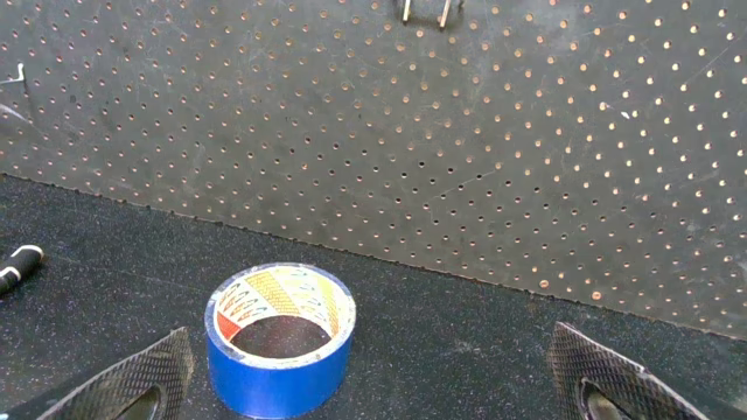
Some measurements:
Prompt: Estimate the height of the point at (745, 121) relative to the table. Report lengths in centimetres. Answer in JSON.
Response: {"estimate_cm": 18.8}

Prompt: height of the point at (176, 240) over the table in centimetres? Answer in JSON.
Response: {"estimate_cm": 0.0}

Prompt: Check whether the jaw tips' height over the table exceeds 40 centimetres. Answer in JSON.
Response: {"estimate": false}

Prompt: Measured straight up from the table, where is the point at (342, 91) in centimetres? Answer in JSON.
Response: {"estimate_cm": 15.0}

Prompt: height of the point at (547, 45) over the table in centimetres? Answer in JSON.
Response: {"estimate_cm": 21.3}

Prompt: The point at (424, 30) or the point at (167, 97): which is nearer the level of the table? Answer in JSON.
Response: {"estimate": "point at (167, 97)"}

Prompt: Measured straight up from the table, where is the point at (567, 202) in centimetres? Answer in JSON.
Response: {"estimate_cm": 9.8}

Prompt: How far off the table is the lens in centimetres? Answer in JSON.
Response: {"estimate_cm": 23.1}

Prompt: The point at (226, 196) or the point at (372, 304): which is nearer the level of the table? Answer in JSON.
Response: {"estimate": "point at (372, 304)"}

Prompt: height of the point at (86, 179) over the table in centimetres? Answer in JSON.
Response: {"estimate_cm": 1.6}

